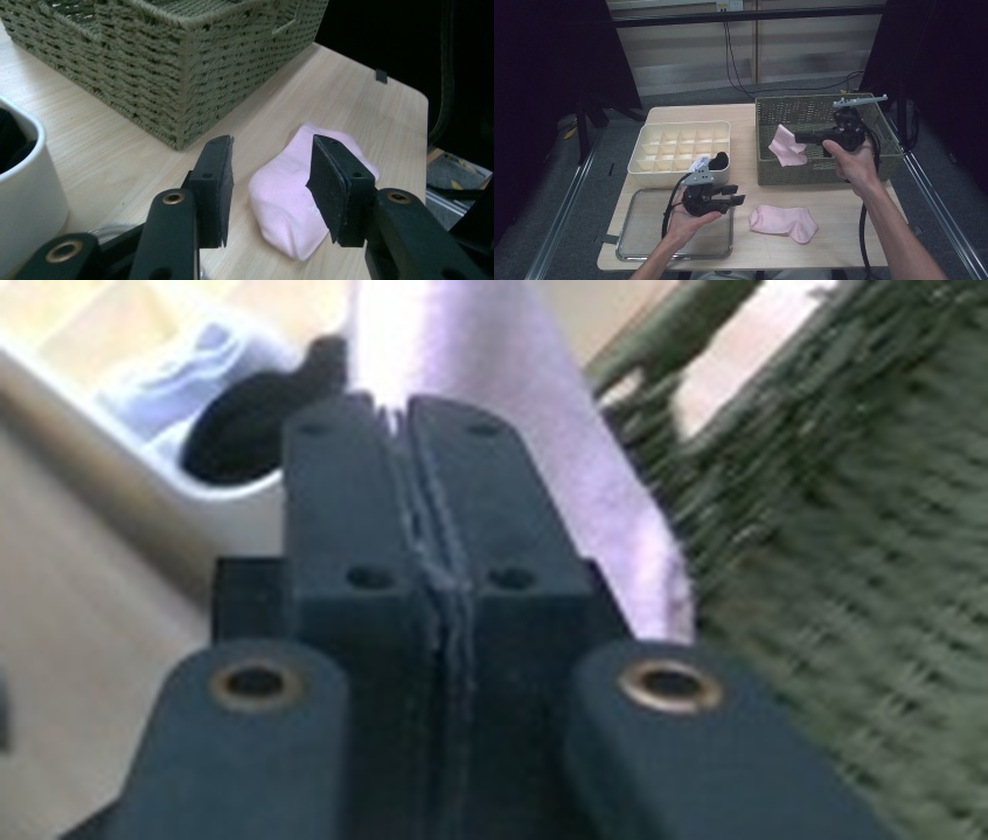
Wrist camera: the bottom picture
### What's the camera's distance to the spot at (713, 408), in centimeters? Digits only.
39.9

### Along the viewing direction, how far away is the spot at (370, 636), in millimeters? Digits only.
79

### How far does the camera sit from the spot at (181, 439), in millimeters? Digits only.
370

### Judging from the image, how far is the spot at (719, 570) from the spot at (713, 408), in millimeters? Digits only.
75

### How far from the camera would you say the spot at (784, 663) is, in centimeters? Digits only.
33.7

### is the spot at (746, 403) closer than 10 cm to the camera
No

